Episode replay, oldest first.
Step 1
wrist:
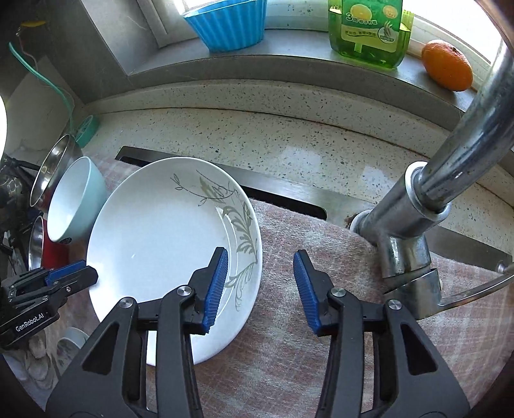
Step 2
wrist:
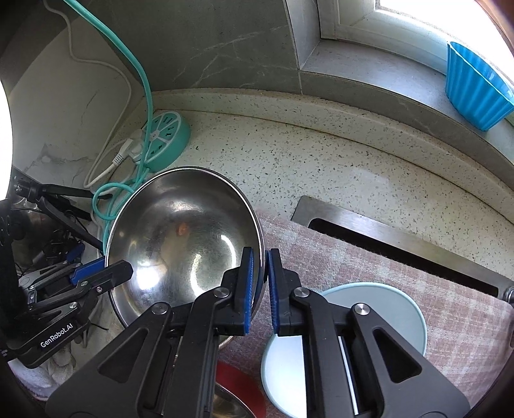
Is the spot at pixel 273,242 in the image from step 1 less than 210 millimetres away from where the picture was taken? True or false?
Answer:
true
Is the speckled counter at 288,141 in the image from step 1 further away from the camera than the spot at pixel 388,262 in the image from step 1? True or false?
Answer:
true
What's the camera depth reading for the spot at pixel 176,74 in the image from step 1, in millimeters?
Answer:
~244 millimetres
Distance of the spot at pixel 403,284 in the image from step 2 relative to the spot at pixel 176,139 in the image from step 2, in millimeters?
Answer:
~346 millimetres
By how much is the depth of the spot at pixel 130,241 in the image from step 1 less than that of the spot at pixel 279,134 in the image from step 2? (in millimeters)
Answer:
93 millimetres
